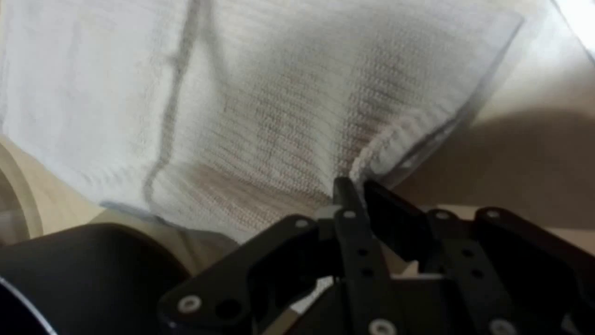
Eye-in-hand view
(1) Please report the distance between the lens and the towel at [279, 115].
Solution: Roughly 0.193 m from the viewpoint.
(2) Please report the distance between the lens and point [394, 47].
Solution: Roughly 0.164 m from the viewpoint.
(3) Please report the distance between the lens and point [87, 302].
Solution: Roughly 0.180 m from the viewpoint.
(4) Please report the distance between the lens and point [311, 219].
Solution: Roughly 0.122 m from the viewpoint.
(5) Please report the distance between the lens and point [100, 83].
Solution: Roughly 0.257 m from the viewpoint.
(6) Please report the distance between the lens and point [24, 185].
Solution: Roughly 0.312 m from the viewpoint.
